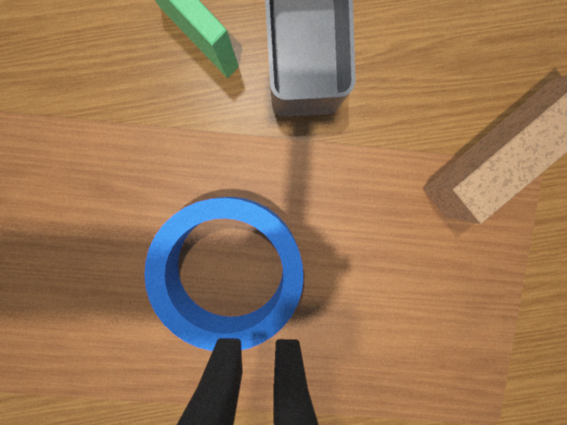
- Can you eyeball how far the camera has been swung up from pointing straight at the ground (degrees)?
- about 6 degrees
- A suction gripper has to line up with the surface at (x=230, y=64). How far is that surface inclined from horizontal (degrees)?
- about 90 degrees
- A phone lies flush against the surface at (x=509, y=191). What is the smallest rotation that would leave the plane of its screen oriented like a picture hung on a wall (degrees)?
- about 90 degrees
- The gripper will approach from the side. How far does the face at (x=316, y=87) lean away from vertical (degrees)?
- about 90 degrees
